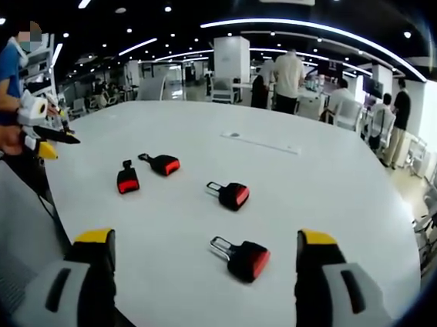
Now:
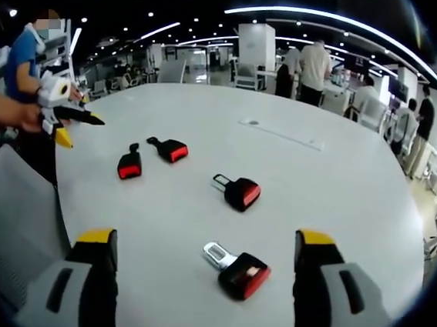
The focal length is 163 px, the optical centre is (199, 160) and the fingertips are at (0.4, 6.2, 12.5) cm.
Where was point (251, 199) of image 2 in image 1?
[242, 199]
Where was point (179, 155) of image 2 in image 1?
[173, 168]
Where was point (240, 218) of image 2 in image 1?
[235, 217]
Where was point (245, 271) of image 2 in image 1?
[249, 256]
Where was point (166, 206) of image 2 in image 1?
[168, 213]
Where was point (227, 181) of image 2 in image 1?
[219, 187]
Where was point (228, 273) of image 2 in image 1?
[235, 260]
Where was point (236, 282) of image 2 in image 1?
[243, 267]
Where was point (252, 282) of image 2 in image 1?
[256, 265]
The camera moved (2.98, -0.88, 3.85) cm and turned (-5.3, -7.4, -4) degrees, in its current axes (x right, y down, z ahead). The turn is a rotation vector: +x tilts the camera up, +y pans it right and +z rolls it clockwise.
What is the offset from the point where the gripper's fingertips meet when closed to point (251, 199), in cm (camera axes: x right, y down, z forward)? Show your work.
Same point in image 1: (242, 199)
Lens distortion: too large to triangulate
Estimated depth ≈ 24.3 cm
Right of the camera ≈ 8.2 cm
Down from the camera ≈ 6.2 cm
From the fingertips = (right, down, depth) − fingertips = (8.2, 6.2, 24.3) − (0.4, 6.2, 12.5) = (7.8, 0.0, 11.8) cm
Between the fingers? no
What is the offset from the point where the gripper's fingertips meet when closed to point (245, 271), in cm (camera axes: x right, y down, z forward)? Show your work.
Same point in image 1: (249, 256)
Lens distortion: too large to triangulate
Estimated depth ≈ 14.3 cm
Right of the camera ≈ 5.0 cm
Down from the camera ≈ 12.2 cm
From the fingertips = (right, down, depth) − fingertips = (5.0, 12.2, 14.3) − (0.4, 6.2, 12.5) = (4.6, 6.0, 1.8) cm
Between the fingers? no
